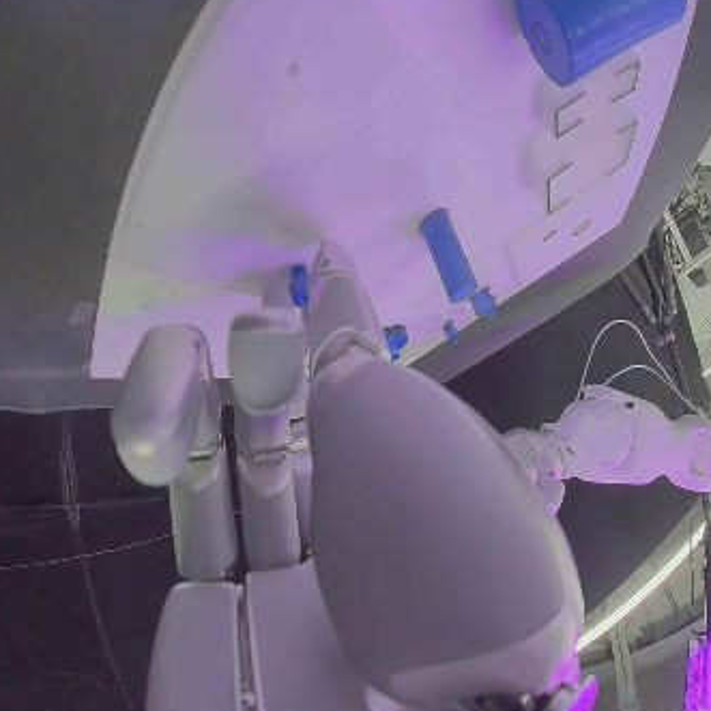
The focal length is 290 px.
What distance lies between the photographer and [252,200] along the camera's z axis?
0.111 meters

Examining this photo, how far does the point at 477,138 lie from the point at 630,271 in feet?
2.603

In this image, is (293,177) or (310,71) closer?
(310,71)

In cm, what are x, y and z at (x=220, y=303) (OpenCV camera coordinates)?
(-8.0, -2.4, 16.1)

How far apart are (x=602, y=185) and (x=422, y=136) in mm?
190

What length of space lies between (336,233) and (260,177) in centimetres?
5.2

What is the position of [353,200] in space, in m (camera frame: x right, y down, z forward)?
(-0.002, -0.060, 0.132)

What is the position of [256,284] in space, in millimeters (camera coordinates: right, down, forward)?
(-56, -32, 158)

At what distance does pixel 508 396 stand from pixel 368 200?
0.691 meters

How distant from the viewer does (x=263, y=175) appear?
0.337 feet

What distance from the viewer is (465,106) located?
0.101 m

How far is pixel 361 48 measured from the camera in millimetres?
74

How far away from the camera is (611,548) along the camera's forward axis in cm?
64.1

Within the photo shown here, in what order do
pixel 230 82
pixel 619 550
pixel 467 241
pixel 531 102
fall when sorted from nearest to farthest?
1. pixel 230 82
2. pixel 531 102
3. pixel 467 241
4. pixel 619 550

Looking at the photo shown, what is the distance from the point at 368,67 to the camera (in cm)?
8.1

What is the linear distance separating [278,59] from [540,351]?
763 mm

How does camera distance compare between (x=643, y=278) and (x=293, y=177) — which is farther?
(x=643, y=278)

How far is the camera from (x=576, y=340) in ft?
1.959

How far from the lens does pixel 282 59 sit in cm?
6.9

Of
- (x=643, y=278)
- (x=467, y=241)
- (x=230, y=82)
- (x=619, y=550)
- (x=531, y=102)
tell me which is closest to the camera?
(x=230, y=82)

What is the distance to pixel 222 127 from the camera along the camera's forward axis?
8.1cm

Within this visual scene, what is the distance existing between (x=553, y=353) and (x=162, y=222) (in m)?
0.788

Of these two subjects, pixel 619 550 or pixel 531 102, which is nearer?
pixel 531 102
